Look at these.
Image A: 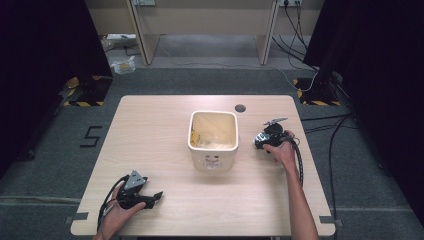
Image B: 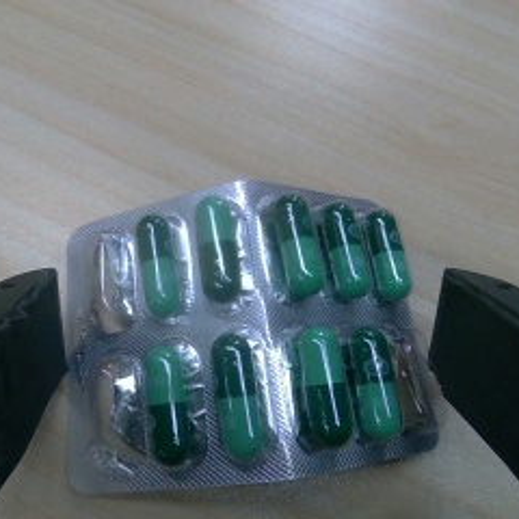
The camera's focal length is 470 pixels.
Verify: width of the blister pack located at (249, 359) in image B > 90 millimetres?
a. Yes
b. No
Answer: b.
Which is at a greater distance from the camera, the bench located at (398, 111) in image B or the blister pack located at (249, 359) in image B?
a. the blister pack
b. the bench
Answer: b.
